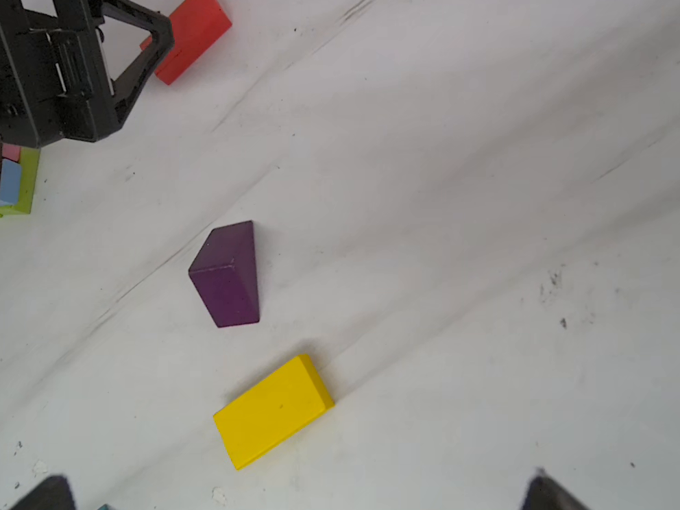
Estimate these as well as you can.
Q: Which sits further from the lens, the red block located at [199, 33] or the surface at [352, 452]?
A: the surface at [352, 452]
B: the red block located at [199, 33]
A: B
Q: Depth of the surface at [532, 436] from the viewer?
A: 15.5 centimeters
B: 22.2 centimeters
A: B
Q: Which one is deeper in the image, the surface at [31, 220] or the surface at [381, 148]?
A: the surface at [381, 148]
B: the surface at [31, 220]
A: B
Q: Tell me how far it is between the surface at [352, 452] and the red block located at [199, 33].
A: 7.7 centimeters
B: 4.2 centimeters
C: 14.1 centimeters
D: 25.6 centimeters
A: D
